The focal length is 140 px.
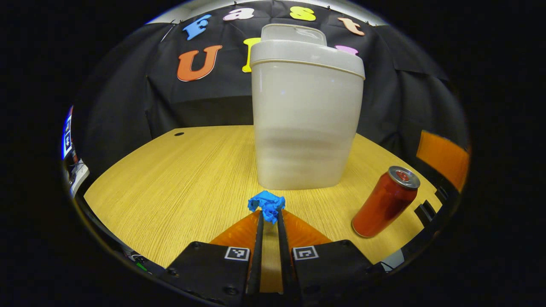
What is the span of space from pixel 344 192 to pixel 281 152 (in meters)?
0.154

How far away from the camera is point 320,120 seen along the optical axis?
176mm

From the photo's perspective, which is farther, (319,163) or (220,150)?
(220,150)

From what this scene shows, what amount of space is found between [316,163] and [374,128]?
74.0cm

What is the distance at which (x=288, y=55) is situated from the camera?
0.128 metres

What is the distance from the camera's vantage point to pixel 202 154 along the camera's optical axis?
0.354 meters

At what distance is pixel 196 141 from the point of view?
1.482 ft

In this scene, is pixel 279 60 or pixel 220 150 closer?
pixel 279 60

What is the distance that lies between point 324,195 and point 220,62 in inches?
30.81

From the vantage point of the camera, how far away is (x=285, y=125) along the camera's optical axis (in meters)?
0.181

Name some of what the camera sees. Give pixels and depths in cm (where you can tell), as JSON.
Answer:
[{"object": "white bin", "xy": [306, 115], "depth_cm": 17.2}, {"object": "red pop can", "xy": [385, 201]}, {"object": "wooden table", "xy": [178, 178], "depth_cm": 24.6}, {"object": "blue crumpled paper", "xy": [266, 204], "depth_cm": 14.0}]

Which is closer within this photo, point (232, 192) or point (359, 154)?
point (232, 192)

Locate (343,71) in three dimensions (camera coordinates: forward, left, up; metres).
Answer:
(0.136, -0.102, 0.137)

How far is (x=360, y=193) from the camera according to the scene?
0.220 meters

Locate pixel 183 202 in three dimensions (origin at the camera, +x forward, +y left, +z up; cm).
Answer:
(18.6, 15.0, -9.0)

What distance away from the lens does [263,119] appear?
0.596 feet

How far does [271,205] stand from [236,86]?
0.648m

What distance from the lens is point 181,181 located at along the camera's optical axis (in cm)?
23.7
